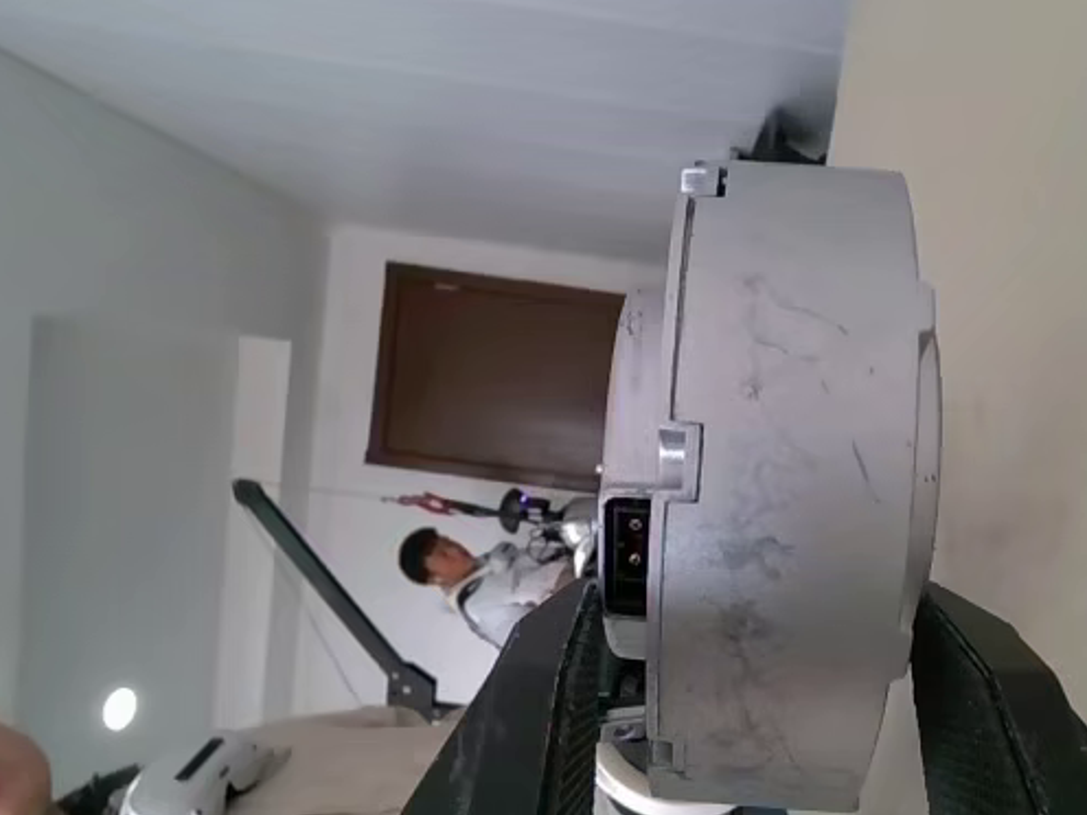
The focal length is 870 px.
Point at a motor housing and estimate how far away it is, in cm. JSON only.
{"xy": [781, 572], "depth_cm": 8.4}
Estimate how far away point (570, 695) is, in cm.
7.7
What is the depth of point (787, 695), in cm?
8.9
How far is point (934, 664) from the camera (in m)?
0.09
